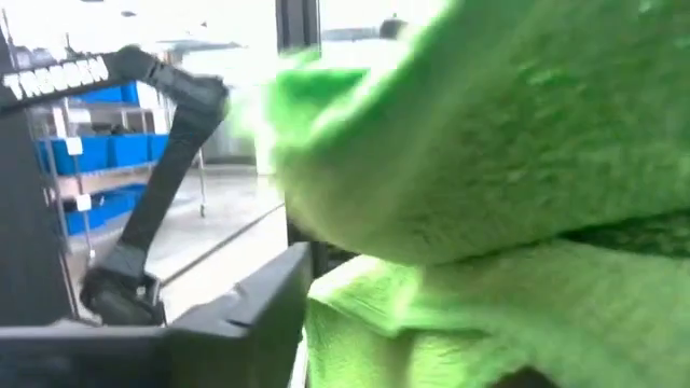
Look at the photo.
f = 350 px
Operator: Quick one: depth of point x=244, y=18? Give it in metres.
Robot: 3.50 metres
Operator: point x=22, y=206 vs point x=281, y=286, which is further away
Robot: point x=22, y=206
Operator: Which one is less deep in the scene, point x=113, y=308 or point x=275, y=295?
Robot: point x=275, y=295
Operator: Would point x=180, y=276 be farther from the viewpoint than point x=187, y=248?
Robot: no
